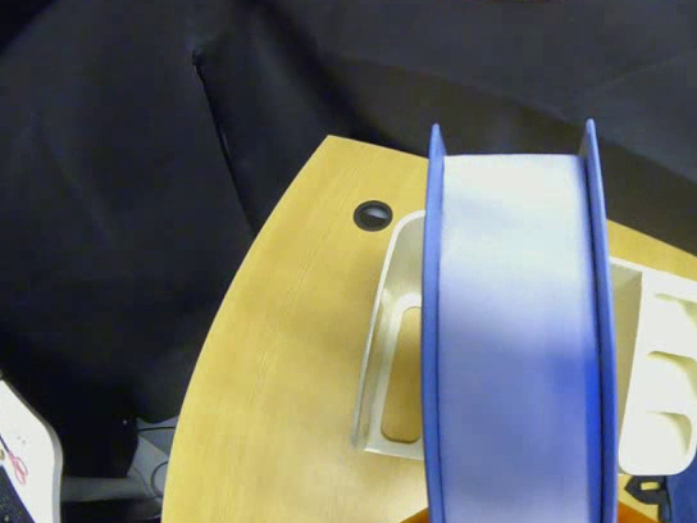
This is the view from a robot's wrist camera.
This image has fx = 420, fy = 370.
Need the closer of the spot at 288,492 and the book at 518,424 to the camera.
a) the book at 518,424 b) the spot at 288,492
Answer:
a
Does the camera see the wooden table at 279,424 at a greater distance than the spot at 487,145?
a) Yes b) No
Answer:
b
Tell me the distance between the camera and the white bookshelf at 664,365.
a) 0.132 m b) 0.194 m c) 0.285 m d) 0.420 m
Answer:
c
Depth to the spot at 217,354, please.
a) 0.238 m b) 0.493 m c) 0.056 m d) 0.115 m
Answer:
b
